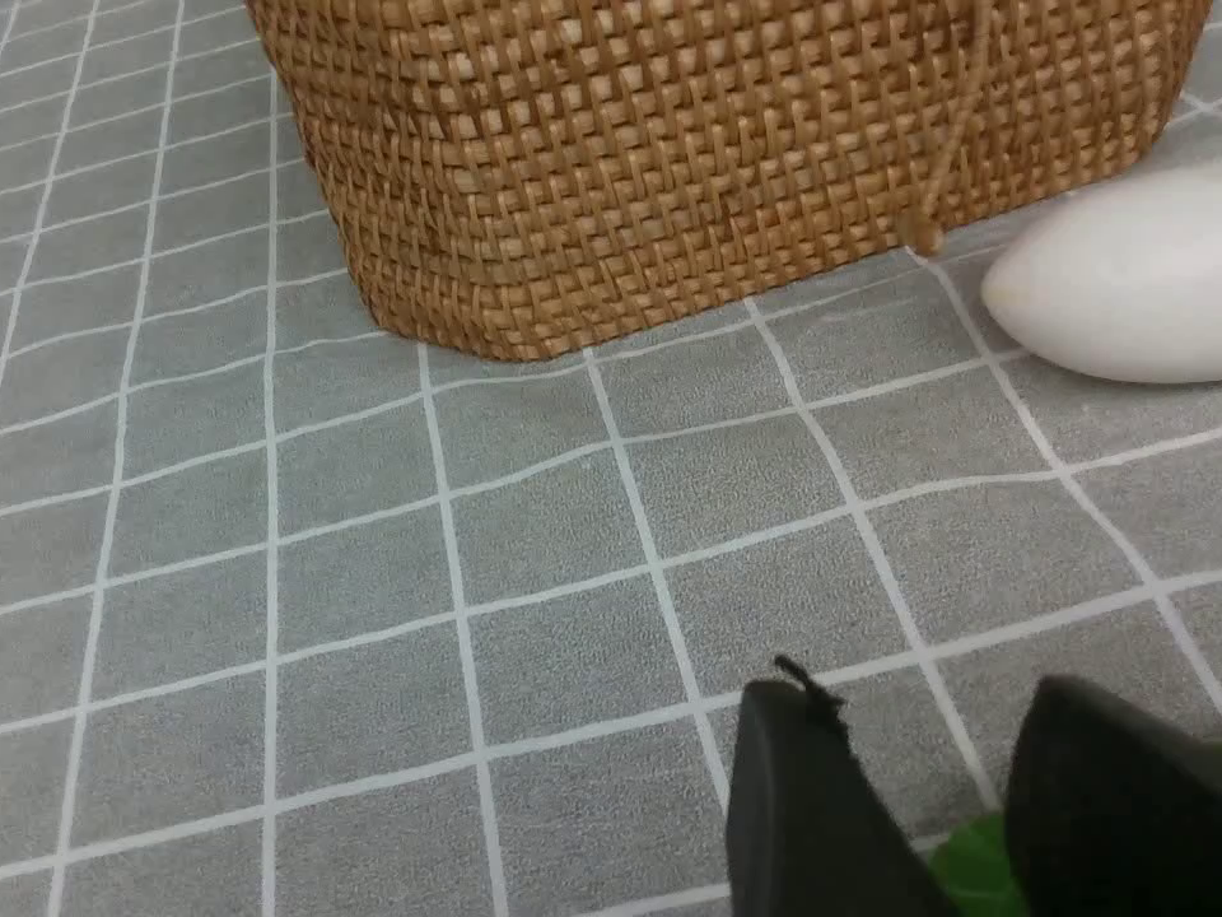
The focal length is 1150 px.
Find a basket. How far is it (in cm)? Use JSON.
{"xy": [603, 163], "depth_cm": 30.0}
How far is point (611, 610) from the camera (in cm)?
27.4
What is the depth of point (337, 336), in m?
0.373
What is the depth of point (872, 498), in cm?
27.8
